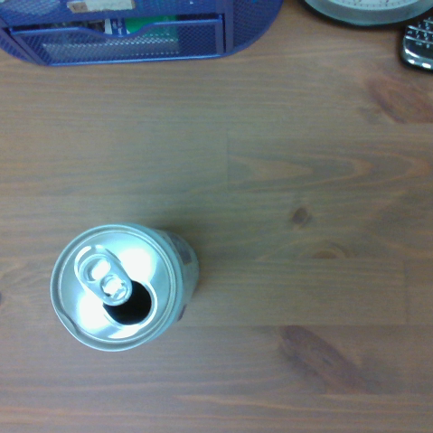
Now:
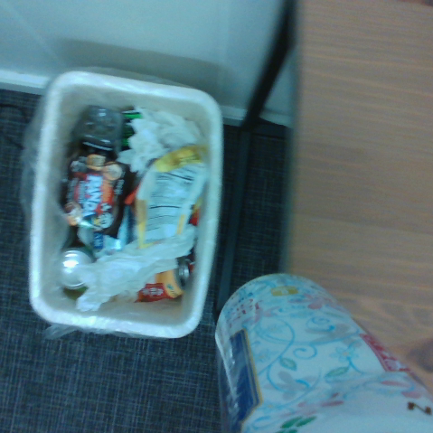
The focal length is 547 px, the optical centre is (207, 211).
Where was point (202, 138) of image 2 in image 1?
hidden
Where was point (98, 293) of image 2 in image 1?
out of view
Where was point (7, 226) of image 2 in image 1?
out of view
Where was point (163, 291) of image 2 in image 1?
hidden
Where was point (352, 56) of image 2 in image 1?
out of view
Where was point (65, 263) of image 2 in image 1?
out of view
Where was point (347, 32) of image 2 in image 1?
out of view
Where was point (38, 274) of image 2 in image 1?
out of view
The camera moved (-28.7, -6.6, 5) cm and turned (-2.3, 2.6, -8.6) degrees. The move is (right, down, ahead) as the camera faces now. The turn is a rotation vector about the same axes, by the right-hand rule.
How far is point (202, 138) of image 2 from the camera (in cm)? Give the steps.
In image 1: hidden, so can't triangulate
Depth by eye ≈ 80.7 cm
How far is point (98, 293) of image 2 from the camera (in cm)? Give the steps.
In image 1: out of view, so can't triangulate
Depth by eye ≈ 79.5 cm
